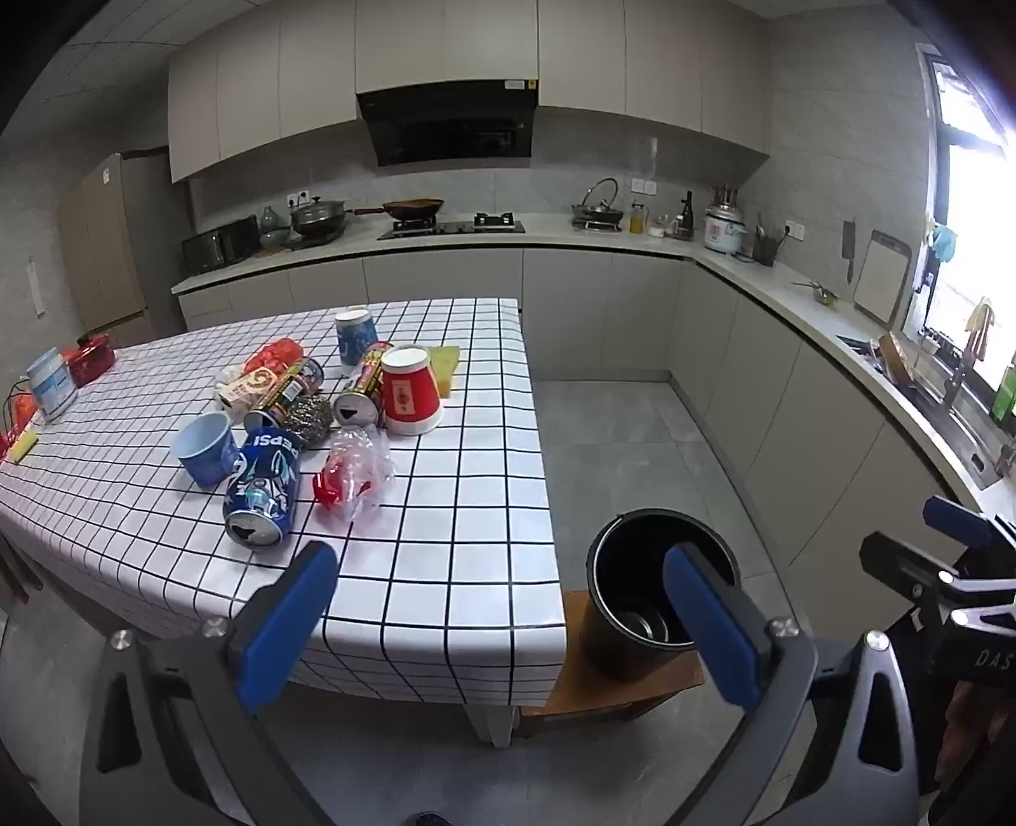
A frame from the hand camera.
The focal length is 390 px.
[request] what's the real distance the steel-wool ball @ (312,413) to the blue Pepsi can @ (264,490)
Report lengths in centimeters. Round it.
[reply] 13 centimeters
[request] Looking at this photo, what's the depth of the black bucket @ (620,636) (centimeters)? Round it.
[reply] 44 centimeters
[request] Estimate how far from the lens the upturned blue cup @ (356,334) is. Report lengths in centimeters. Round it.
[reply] 49 centimeters
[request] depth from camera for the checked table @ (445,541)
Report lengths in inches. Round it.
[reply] 12 inches
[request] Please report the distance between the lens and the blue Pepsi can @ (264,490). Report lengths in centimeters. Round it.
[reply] 27 centimeters
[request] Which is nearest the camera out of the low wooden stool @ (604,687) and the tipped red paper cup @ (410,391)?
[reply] the tipped red paper cup
